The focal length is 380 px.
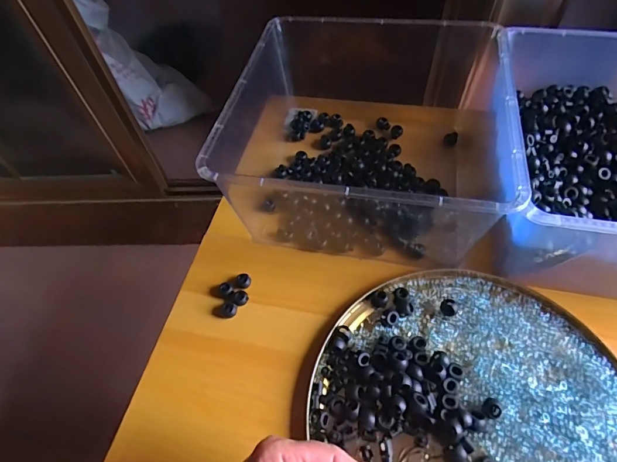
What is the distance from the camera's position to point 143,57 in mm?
1289

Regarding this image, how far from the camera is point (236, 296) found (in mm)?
425

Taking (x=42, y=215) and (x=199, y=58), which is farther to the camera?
(x=199, y=58)

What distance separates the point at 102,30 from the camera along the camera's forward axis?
112.0 cm

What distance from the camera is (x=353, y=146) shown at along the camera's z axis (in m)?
0.553

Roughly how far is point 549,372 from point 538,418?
0.047 metres

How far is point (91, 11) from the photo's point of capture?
1.018 metres

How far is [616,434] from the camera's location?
32.6cm

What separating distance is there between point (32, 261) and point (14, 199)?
21.2cm

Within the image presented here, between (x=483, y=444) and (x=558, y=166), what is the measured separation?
0.321 m

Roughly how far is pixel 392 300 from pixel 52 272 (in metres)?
1.166

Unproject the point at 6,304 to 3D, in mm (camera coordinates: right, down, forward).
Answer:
(-893, 217, 1127)

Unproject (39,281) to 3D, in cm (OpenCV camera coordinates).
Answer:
(-82.1, 15.5, 116.4)

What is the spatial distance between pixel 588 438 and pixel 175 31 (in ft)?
5.027

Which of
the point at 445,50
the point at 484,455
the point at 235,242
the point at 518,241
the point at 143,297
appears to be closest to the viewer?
the point at 484,455

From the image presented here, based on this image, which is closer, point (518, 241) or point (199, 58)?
point (518, 241)

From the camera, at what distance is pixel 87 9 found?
985 millimetres

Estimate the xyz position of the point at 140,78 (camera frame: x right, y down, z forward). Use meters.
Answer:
(-0.524, -0.475, 1.186)

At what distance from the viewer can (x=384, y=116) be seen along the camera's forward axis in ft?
1.907

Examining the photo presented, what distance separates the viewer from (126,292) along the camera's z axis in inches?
45.17

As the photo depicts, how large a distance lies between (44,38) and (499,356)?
0.949 metres

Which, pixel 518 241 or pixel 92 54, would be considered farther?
pixel 92 54

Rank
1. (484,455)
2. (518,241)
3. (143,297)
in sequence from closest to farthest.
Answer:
(484,455) → (518,241) → (143,297)
